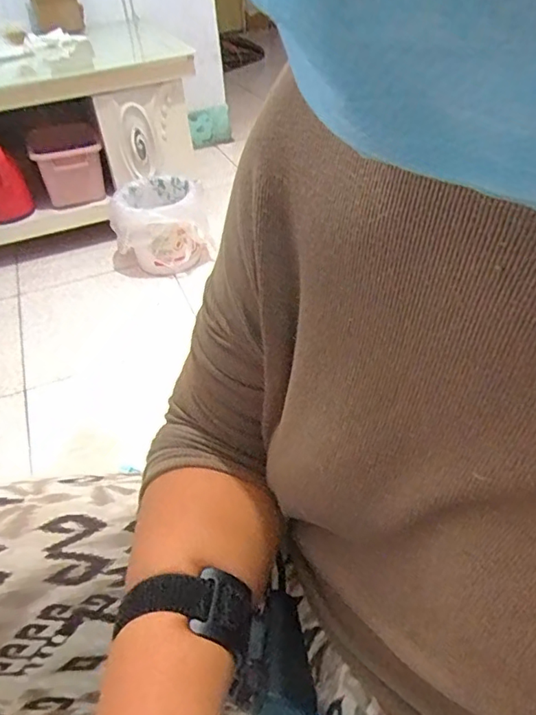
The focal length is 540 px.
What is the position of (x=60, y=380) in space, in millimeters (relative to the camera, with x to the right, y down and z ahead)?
(-446, 50, 1172)

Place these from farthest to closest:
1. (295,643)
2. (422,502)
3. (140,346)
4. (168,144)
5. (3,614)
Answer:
(168,144), (140,346), (3,614), (295,643), (422,502)

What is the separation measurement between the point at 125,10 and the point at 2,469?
1.57 m

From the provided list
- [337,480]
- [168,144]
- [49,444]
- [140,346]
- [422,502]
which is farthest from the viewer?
[168,144]

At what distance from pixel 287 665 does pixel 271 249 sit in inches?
8.44

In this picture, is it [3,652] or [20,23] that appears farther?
[20,23]

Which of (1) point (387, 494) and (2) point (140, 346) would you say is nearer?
(1) point (387, 494)

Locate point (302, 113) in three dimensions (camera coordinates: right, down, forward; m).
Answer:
(0.016, -0.112, 0.249)

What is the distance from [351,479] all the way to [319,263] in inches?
3.95

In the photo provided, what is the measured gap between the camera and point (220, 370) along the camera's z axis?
31.4 cm

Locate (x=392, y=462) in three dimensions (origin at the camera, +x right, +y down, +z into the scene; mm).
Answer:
(53, 45, 233)

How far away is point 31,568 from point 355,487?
0.748 ft

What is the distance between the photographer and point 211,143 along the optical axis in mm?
2165

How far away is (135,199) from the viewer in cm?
144.2

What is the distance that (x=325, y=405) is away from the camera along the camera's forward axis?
0.25 meters

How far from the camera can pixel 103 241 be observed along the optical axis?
1.61 meters

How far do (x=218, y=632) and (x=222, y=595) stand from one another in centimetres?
1.8

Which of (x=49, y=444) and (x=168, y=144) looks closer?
(x=49, y=444)

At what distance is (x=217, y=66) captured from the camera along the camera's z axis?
7.203ft

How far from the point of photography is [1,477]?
42.65 inches

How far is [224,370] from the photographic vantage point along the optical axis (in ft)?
1.02

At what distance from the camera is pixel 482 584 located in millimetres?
211

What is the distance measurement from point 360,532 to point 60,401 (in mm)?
984
